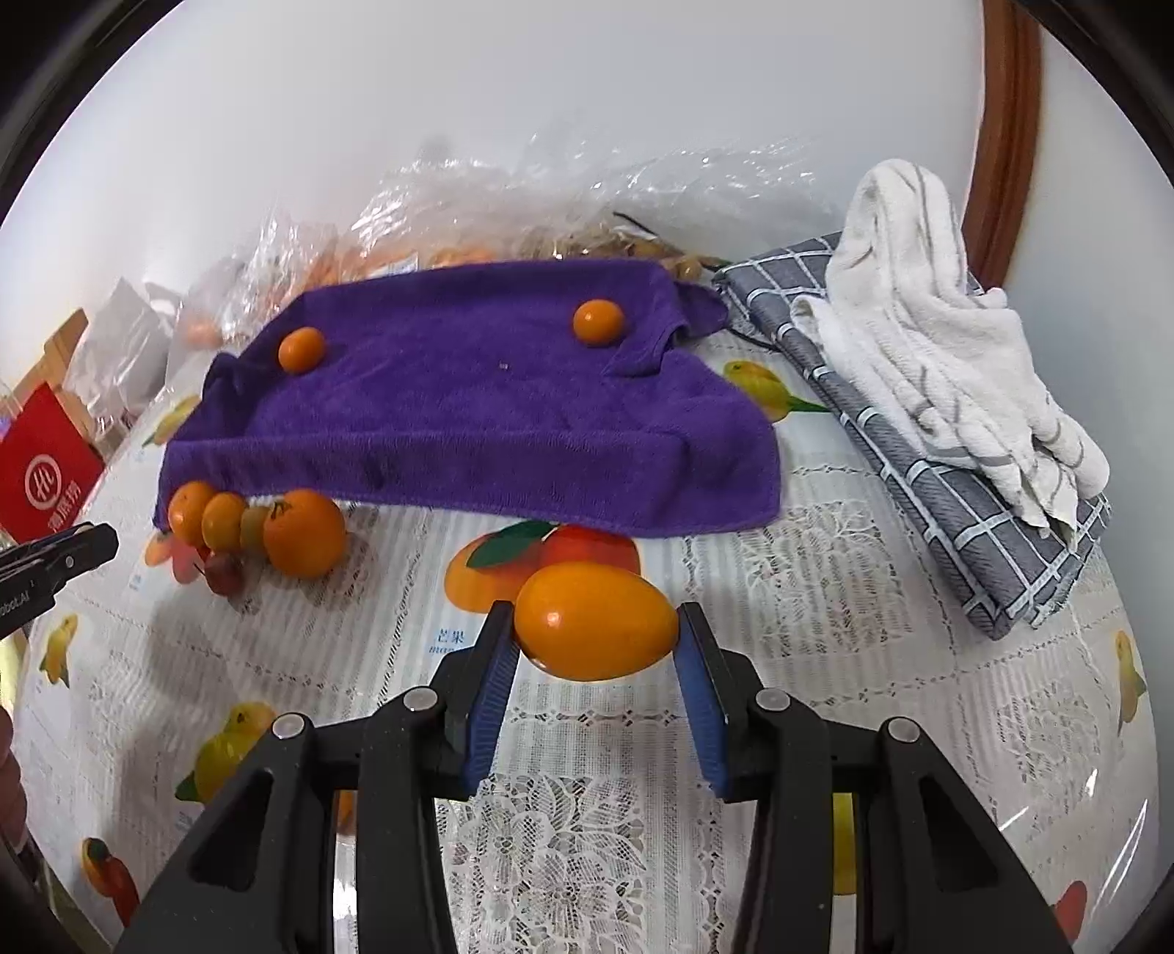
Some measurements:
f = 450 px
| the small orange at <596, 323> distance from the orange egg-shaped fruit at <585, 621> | 22 centimetres. |
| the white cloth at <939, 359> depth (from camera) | 19 centimetres. |
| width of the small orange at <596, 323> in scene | 3 centimetres. |
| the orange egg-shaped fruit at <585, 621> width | 4 centimetres. |
